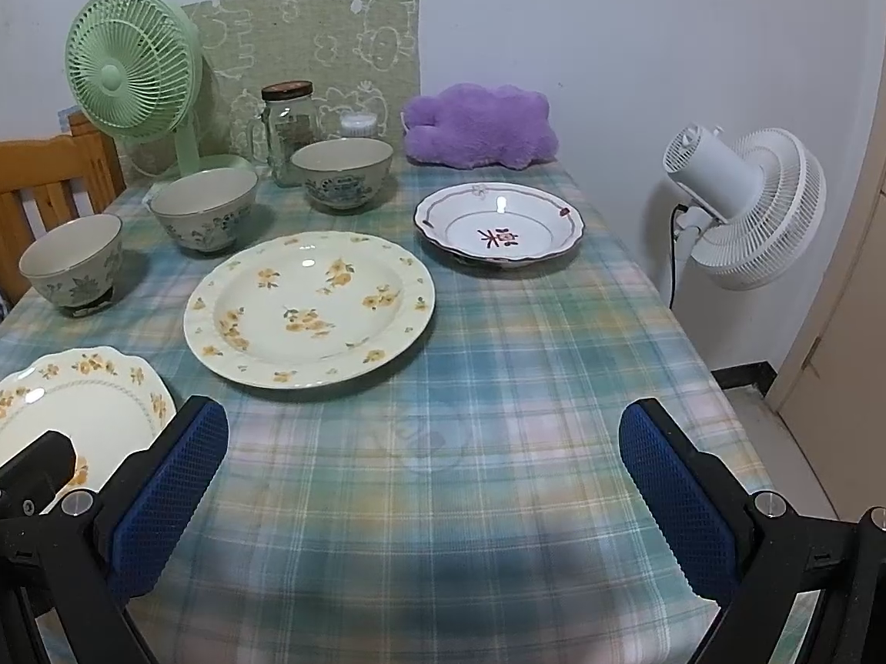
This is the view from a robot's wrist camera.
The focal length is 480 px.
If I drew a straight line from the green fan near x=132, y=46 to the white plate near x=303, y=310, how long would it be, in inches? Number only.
15.2
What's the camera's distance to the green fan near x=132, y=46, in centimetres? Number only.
44.2
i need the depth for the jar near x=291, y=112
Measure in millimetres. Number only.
599
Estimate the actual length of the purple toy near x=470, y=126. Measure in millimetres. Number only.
219
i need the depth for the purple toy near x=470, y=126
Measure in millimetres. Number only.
664
